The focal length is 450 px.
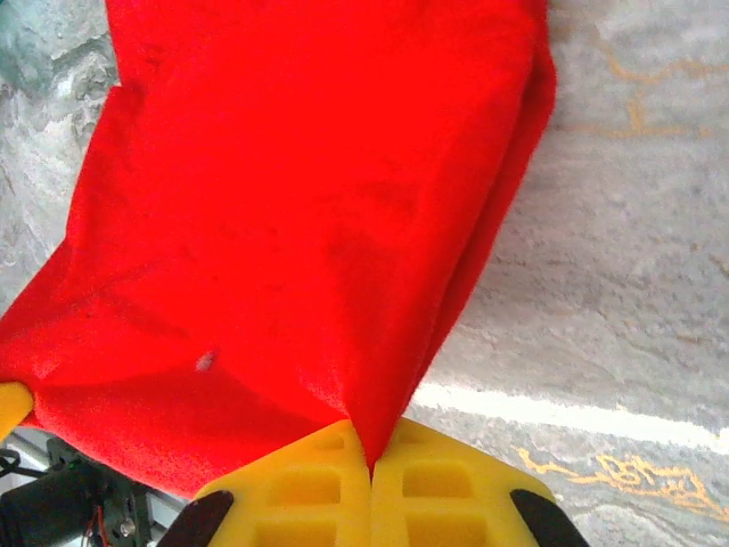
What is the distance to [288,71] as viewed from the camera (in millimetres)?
195

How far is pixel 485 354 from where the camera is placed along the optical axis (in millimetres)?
164

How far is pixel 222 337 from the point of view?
0.215m

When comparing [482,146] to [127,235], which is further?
[127,235]

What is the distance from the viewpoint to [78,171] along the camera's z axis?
35.9cm

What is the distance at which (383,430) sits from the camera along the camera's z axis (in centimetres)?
8.3

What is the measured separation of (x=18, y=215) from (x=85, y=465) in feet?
0.873

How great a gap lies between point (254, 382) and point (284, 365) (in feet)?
0.057

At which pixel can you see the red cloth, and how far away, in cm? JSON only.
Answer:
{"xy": [308, 205], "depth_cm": 19.5}

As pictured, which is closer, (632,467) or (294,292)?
(632,467)

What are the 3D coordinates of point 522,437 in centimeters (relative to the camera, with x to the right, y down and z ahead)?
(5.6, 5.8, 15.9)

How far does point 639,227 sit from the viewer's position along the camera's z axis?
0.424 feet

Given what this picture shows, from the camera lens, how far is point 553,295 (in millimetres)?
146

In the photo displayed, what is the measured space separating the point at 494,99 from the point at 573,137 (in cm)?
2.7

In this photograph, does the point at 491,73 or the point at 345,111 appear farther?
the point at 345,111

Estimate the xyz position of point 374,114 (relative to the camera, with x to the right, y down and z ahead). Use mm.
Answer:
(3, -62, 174)

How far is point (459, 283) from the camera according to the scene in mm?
141

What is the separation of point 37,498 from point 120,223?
0.918 feet
